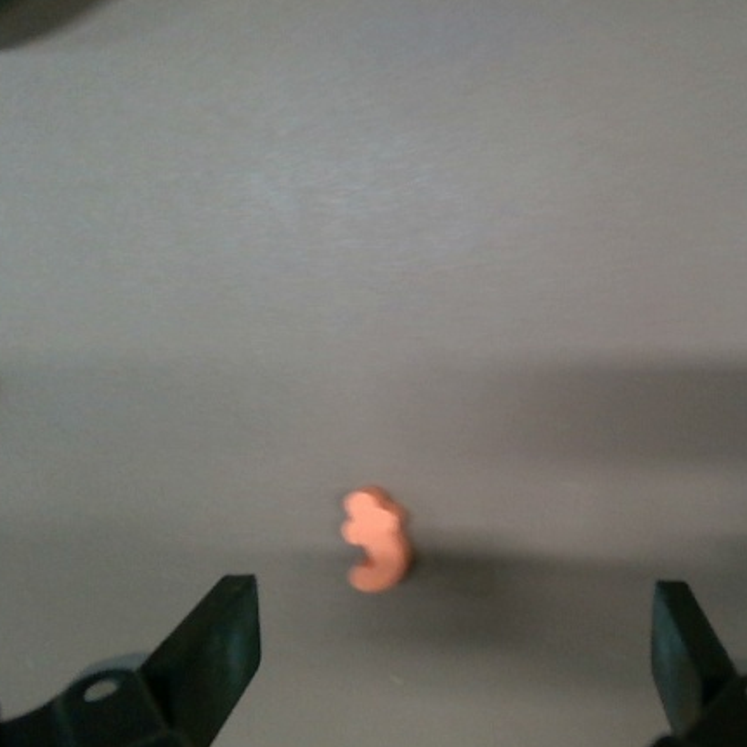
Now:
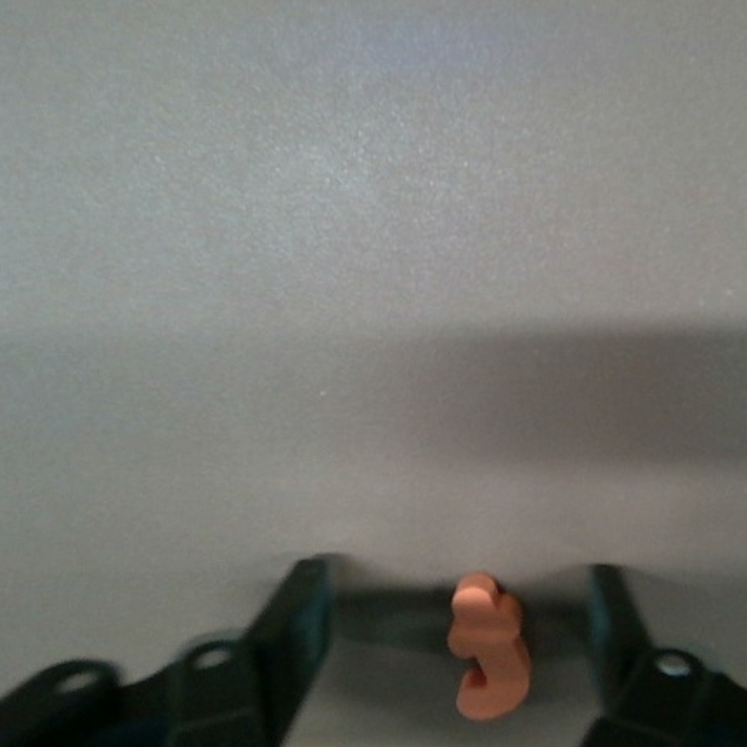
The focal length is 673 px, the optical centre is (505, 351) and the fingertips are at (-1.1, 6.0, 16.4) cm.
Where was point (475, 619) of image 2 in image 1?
[362, 515]
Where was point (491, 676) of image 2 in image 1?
[375, 559]
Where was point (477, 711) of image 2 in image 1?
[364, 583]
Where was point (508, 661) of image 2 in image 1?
[388, 547]
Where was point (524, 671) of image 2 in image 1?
[402, 554]
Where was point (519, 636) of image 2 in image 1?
[398, 530]
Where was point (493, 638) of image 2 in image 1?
[376, 530]
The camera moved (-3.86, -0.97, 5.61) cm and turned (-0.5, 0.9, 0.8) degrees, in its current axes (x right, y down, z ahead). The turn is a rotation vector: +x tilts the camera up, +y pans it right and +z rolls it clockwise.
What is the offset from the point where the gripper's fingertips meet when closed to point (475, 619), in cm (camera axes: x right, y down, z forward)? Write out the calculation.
Match in image 1: (362, 515)
Lens distortion: small
Corrected for the turn = (362, 515) rotated by (0.5, -0.9, -0.8) degrees = (353, 511)
Disparity in x = 353 − 475 = -122 px
Pixels from centre = 353 − 505 = -152 px
Depth = (focal length × move right − pixels from centre × move ahead) ÷ disparity = (673 × (-3.86) − (-152) × 5.61) ÷ (-122) = (-2597.78 − (-852.72)) ÷ (-122) = -1745.06 ÷ (-122) = 14.3 cm
Right of the camera = (x − centre x) × depth ÷ focal length = (475 − 505) × 14.3 ÷ 673 = -0.6 cm
Down from the camera = (y − centre y) × depth ÷ focal length = (619 − 351) × 14.3 ÷ 673 = 5.7 cm
From the fingertips = (right, down, depth) − fingertips = (-0.6, 5.7, 14.3) − (-1.1, 6.0, 16.4) = (0.5, -0.3, -2.1) cm
Would closing now pinch that exact spot? yes
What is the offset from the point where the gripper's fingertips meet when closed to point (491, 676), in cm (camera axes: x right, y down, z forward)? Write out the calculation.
Match in image 1: (375, 559)
Lens distortion: small
Corrected for the turn = (375, 559) rotated by (0.5, -0.9, -0.8) degrees = (367, 555)
Disparity in x = 367 − 491 = -124 px
Pixels from centre = 367 − 505 = -138 px
Depth = (focal length × move right − pixels from centre × move ahead) ÷ disparity = (673 × (-3.86) − (-138) × 5.61) ÷ (-124) = (-2597.78 − (-774.18)) ÷ (-124) = -1823.6 ÷ (-124) = 14.7 cm
Right of the camera = (x − centre x) × depth ÷ focal length = (491 − 505) × 14.7 ÷ 673 = -0.3 cm
Down from the camera = (y − centre y) × depth ÷ focal length = (676 − 351) × 14.7 ÷ 673 = 7.1 cm
From the fingertips = (right, down, depth) − fingertips = (-0.3, 7.1, 14.7) − (-1.1, 6.0, 16.4) = (0.8, 1.1, -1.7) cm
Would closing now pinch that exact spot? maybe
